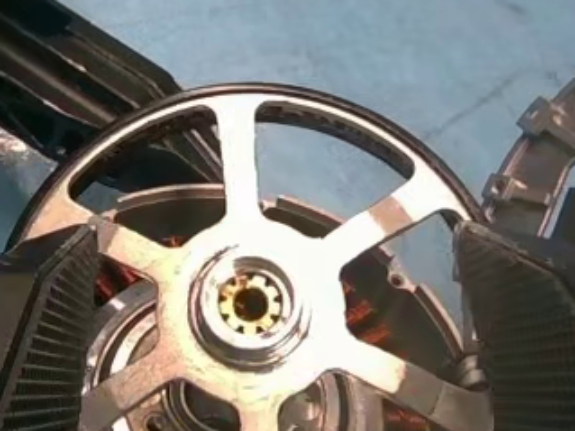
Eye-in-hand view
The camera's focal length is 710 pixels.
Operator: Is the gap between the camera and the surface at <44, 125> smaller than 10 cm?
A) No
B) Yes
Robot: A
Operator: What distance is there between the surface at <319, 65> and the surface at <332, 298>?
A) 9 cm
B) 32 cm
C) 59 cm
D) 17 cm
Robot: D
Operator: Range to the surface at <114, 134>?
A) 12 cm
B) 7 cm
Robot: A
